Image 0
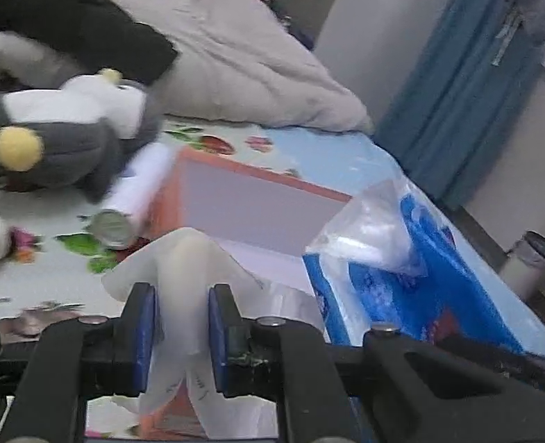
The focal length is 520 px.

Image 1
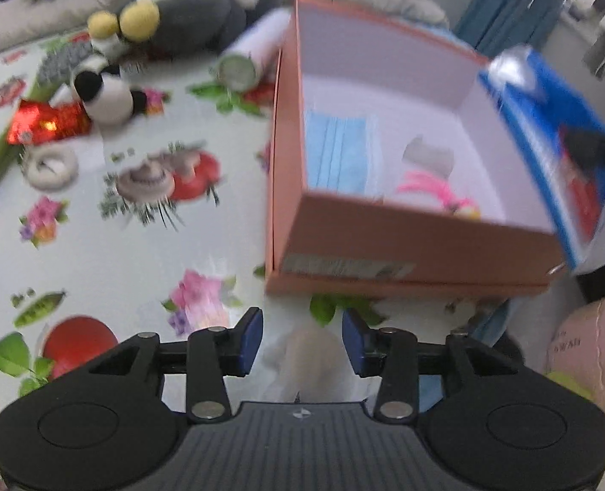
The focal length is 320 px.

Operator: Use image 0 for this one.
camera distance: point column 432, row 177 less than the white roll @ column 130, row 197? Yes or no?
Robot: No
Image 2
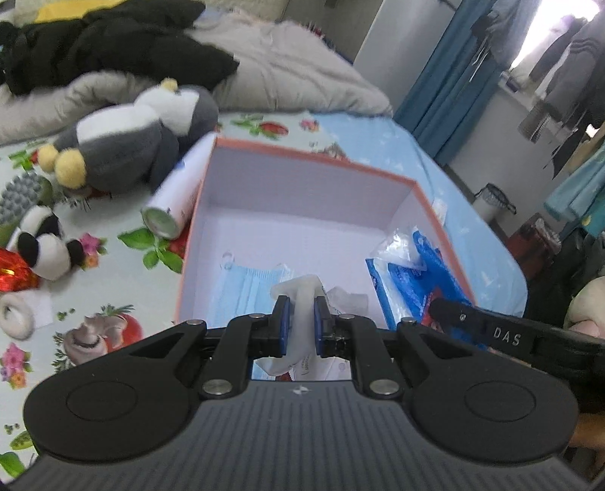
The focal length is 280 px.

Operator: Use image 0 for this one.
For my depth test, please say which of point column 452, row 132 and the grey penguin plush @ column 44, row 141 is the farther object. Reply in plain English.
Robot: Point column 452, row 132.
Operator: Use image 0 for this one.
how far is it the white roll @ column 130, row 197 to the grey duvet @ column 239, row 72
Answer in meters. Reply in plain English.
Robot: Looks like 0.55 meters.
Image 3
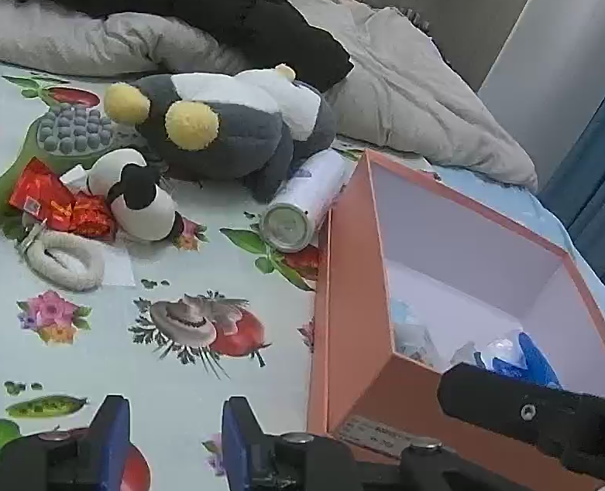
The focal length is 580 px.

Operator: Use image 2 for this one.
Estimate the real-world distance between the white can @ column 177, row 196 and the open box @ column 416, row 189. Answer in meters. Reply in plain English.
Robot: I get 0.34 meters.
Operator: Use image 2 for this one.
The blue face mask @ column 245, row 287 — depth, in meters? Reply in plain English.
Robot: It's about 0.33 meters away.
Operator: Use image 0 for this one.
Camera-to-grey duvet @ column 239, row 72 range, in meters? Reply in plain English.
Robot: 1.07 meters or so.
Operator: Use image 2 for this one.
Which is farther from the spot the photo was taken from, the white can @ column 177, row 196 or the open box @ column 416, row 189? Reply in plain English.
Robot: The open box, it's more distant.
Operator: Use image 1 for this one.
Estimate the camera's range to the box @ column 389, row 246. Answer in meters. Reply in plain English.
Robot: I'd say 0.19 meters.
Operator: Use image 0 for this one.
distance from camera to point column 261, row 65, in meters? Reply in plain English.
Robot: Looks like 1.14 meters.
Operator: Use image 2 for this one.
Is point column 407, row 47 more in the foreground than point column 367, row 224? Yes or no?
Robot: No
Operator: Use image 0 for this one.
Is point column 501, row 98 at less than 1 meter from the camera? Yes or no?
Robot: No
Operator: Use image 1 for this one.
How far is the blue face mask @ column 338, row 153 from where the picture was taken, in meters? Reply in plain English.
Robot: Around 0.33 meters.
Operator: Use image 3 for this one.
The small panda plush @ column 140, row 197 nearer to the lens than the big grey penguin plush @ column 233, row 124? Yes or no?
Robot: Yes
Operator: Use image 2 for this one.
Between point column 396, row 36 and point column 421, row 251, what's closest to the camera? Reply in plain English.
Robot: That's point column 421, row 251.
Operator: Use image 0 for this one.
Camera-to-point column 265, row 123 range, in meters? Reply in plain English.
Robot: Its depth is about 1.06 meters.
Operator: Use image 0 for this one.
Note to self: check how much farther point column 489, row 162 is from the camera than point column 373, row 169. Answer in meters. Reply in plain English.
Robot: About 1.34 meters further away.
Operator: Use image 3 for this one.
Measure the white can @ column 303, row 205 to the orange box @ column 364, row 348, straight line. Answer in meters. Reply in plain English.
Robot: Somewhere around 0.24 meters.
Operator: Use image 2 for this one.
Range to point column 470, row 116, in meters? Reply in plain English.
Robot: I'd say 1.75 meters.
